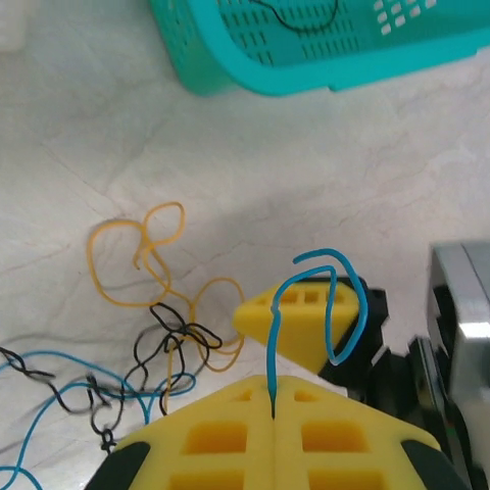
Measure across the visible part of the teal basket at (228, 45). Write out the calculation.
Real span: about 21.0 cm
Opposite edges: (167, 47), (483, 47)
Span in the image = 483 - 167 = 316 px
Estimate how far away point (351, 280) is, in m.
0.202
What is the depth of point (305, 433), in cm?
6.7
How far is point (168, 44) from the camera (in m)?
0.250
